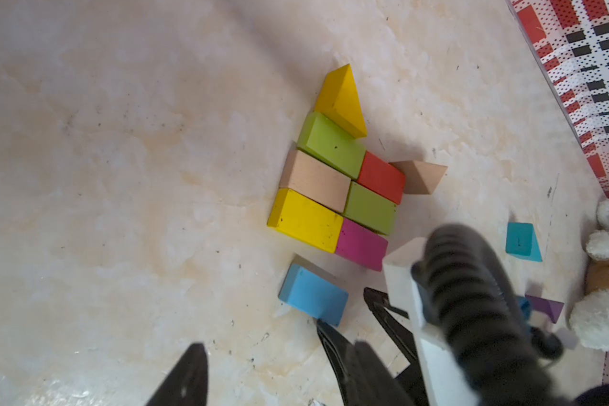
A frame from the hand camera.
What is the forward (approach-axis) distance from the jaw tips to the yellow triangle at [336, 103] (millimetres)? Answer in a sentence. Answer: Measured along the approach axis, the fingertips are short of the yellow triangle at [336, 103] by 187 mm.
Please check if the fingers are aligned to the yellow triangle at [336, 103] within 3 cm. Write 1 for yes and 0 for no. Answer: 0
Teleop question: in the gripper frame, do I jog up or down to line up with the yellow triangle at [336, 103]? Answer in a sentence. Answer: In the gripper's frame, the vertical direction toward the yellow triangle at [336, 103] is up.
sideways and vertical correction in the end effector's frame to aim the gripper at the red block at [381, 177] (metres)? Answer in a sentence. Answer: To center the red block at [381, 177] on the tool axis, the gripper moves 0.097 m to the right and 0.044 m down.
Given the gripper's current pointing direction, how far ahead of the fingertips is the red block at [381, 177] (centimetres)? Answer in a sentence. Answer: The forward offset of the red block at [381, 177] from the gripper's fingertips along the approach axis is 20.2 cm.
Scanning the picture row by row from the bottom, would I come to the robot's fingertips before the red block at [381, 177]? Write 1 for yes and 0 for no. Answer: 1.
